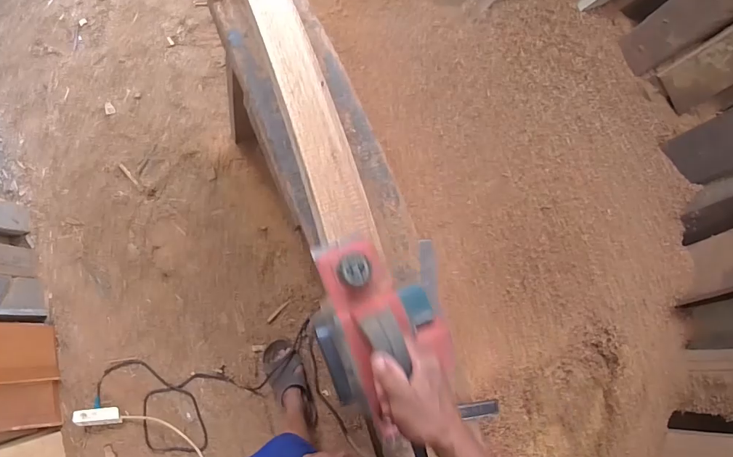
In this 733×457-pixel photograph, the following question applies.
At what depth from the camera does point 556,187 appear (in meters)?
0.938

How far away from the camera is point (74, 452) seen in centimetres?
109.2

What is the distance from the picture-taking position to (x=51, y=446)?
1021 millimetres

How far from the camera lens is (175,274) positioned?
52.28 inches

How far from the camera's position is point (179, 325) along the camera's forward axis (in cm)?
129.8

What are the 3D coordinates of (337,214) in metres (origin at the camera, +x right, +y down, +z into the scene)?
(-0.040, -0.019, 0.616)

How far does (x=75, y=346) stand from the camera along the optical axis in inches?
46.82

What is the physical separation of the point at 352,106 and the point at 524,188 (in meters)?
0.454

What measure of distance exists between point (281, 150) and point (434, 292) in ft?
1.146

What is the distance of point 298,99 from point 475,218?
54.3 cm

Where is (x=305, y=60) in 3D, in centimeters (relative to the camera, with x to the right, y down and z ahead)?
(-8.2, -25.8, 65.0)

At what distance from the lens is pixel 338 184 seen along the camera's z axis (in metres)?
0.624

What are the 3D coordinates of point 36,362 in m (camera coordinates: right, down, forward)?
(-1.026, 0.427, 1.090)

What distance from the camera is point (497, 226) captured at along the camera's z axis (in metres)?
0.990

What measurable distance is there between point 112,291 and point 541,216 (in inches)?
49.36

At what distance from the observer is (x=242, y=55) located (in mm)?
762

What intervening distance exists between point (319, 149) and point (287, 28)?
0.213 metres

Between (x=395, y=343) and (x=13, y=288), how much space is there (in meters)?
1.271
